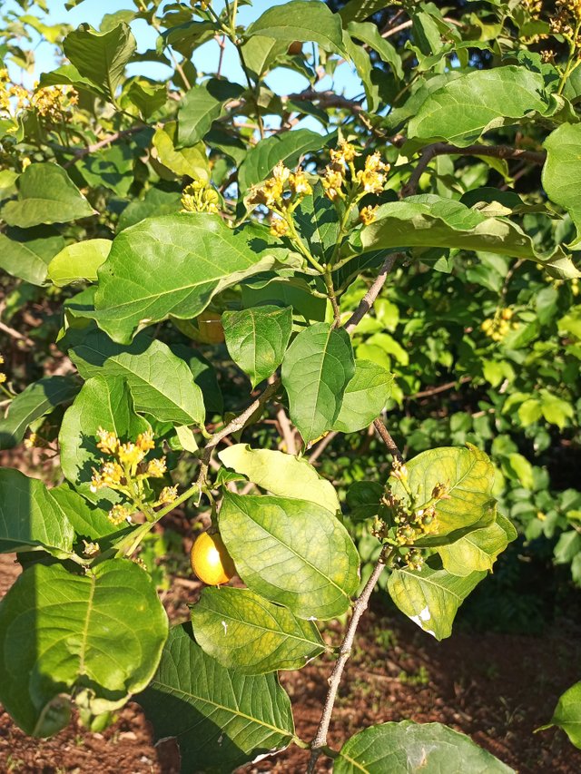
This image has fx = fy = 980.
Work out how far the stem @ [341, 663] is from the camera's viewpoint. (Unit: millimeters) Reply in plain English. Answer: The scene depth at the stem @ [341, 663] is 457mm.
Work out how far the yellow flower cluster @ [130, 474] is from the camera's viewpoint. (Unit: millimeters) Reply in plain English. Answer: The scene depth at the yellow flower cluster @ [130, 474] is 490mm.
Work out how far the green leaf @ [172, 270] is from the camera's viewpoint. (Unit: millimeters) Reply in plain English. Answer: The scene depth at the green leaf @ [172, 270] is 459mm.
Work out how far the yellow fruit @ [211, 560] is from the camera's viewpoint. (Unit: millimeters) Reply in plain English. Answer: The scene depth at the yellow fruit @ [211, 560] is 512mm.
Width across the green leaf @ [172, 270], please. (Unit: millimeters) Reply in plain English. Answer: The width across the green leaf @ [172, 270] works out to 50mm.
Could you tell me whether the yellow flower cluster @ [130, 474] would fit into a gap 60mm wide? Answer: yes
